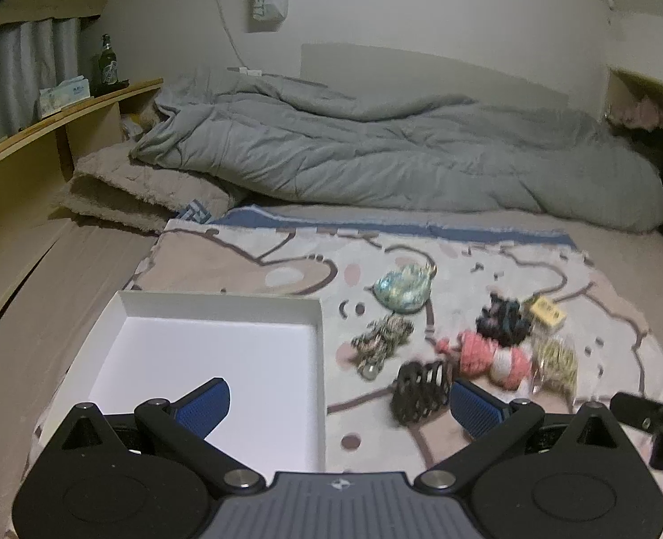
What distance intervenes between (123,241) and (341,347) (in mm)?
549

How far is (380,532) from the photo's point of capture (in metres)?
0.043

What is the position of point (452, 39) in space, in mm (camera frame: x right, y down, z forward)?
(443, -887, 980)

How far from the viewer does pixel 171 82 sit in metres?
1.058

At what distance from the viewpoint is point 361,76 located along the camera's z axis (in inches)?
42.41

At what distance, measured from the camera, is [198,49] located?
99.2 centimetres

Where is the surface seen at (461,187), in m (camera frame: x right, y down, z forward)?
(0.329, -0.217, 0.792)

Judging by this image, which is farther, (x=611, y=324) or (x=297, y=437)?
(x=611, y=324)

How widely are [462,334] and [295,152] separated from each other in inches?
21.71

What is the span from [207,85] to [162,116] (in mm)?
280

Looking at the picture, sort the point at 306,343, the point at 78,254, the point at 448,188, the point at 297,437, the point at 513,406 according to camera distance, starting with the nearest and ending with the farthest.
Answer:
1. the point at 513,406
2. the point at 297,437
3. the point at 306,343
4. the point at 78,254
5. the point at 448,188

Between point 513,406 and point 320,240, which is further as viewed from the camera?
point 320,240

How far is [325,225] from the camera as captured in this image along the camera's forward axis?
648 mm

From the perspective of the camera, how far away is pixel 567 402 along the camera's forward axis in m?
0.339

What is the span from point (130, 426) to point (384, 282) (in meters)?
0.454

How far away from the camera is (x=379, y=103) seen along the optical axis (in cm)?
100.1

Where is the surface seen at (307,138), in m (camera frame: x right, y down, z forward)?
(-0.062, -0.336, 0.807)

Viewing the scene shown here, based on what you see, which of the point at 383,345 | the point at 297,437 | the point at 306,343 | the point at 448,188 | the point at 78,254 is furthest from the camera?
the point at 448,188

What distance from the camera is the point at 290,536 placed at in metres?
0.041

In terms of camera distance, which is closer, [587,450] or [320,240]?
[587,450]

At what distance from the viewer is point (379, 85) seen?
3.581 feet

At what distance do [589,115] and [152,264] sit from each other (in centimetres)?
154.6

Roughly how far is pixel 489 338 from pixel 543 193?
0.617m
